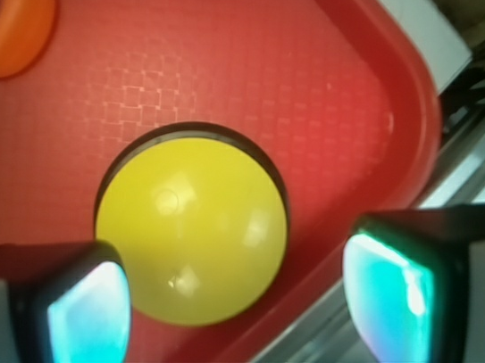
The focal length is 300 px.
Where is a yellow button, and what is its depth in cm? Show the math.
Location: (192, 213)
Edges: (152, 146), (240, 311)
Apparent span = √((240 - 152)² + (311 - 146)²) = 187 px
Real span ≈ 6.9 cm
Depth = focal length × real span / apparent span = 300 × 6.9 / 187 = 11.1 cm
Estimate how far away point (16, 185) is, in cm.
13.2
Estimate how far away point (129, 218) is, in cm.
10.3
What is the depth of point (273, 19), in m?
0.15
